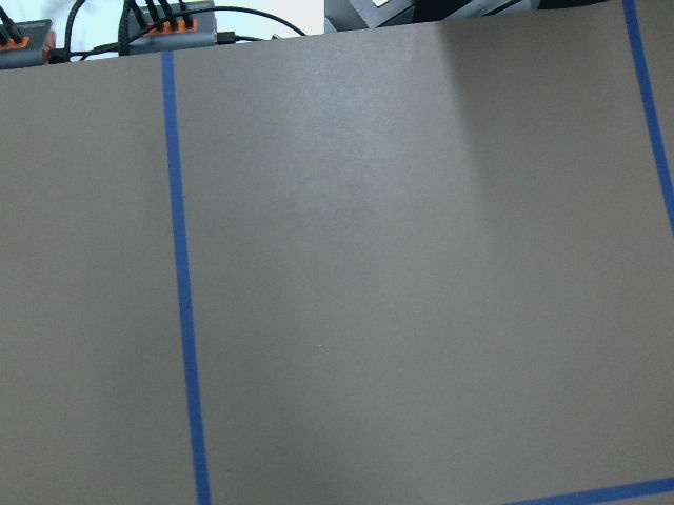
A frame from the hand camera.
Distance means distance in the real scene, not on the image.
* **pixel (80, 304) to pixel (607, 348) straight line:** 16 inches
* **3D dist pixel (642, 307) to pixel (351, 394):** 9 inches
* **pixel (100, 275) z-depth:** 15 inches
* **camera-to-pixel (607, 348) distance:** 15 inches
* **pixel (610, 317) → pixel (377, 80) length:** 11 inches
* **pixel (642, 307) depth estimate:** 15 inches
